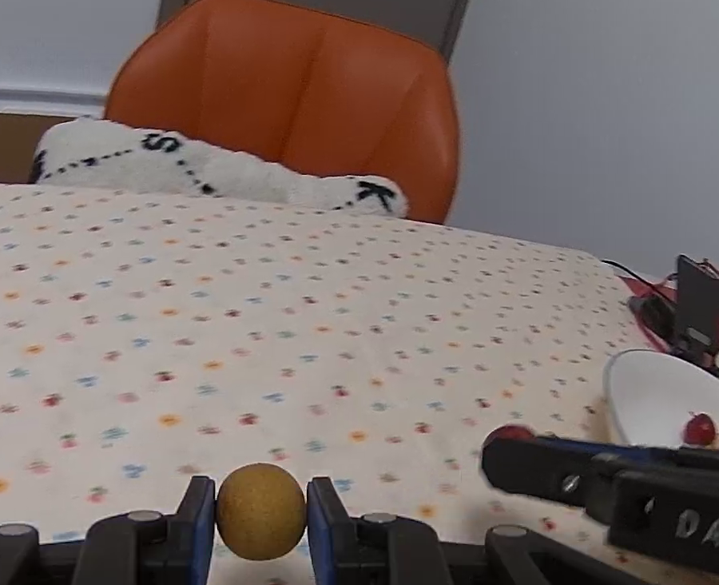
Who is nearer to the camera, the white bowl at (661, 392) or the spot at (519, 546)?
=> The spot at (519, 546)
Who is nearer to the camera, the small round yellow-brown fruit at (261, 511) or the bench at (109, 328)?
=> The small round yellow-brown fruit
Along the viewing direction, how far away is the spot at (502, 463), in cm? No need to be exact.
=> 18 centimeters
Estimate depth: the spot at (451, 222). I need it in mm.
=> 1722 millimeters
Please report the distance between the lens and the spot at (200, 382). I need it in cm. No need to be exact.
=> 27 centimeters
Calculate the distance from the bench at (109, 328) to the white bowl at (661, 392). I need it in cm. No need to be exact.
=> 35 centimeters
